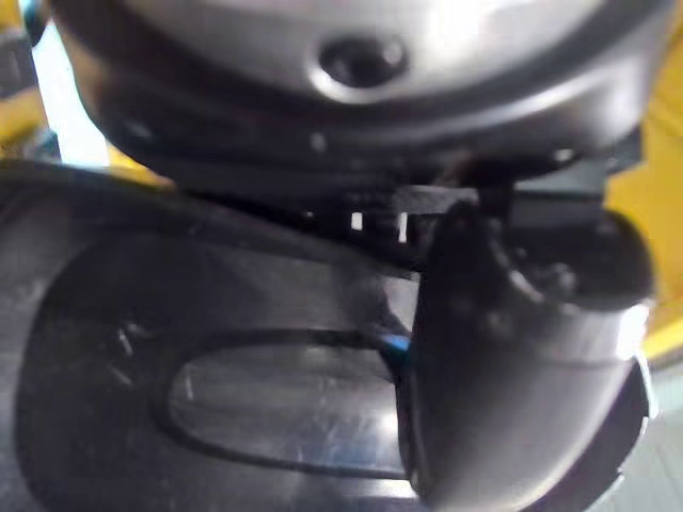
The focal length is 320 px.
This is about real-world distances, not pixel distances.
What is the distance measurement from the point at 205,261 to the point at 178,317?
0.046 ft

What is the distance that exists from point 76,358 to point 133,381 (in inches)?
0.49

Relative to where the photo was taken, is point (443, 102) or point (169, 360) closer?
point (443, 102)

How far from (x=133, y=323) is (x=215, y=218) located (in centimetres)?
3.0

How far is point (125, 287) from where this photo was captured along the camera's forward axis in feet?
0.23

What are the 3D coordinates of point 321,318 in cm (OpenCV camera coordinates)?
(-0.8, 1.1, 7.8)

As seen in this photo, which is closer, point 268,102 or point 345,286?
point 268,102

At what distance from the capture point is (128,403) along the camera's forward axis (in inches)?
2.80

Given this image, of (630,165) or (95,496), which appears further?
(95,496)

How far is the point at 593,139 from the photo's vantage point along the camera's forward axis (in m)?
0.04

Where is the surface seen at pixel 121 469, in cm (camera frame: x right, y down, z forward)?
(-5.2, 4.3, 7.0)

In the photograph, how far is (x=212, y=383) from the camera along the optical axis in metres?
0.07

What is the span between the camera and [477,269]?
1.95 inches

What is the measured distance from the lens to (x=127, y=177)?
0.227ft

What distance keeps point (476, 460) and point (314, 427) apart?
0.127ft

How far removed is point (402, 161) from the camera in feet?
0.15

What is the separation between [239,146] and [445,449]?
0.07 m

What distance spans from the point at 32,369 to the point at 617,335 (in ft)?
0.35

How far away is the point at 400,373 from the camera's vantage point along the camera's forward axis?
7.5cm

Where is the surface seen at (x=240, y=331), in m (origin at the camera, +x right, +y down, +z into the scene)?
(-0.027, 0.013, 0.075)

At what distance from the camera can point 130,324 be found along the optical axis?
7.1 centimetres
